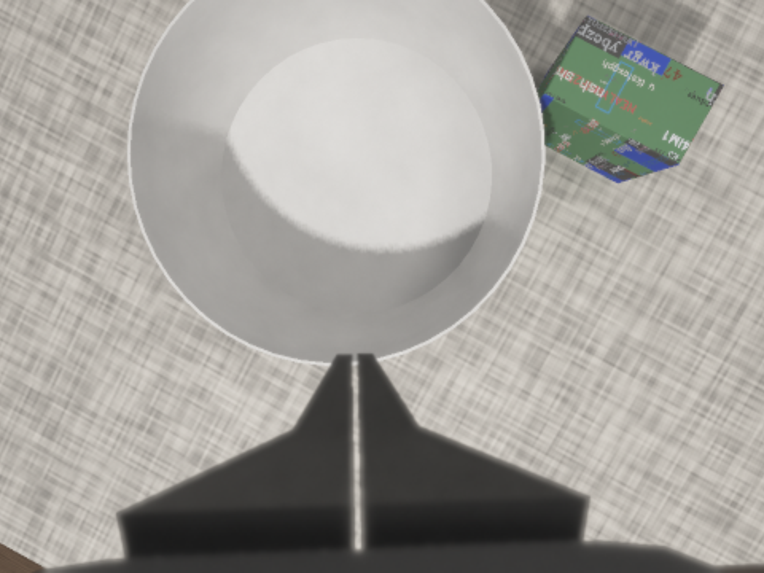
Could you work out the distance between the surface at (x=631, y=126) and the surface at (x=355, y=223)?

213 mm

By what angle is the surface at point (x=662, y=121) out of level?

0°

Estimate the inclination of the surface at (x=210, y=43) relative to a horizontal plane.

84°

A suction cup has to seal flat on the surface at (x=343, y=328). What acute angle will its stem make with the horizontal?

12°

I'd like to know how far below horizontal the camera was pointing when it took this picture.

84°

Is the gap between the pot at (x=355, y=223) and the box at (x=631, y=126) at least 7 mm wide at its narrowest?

No

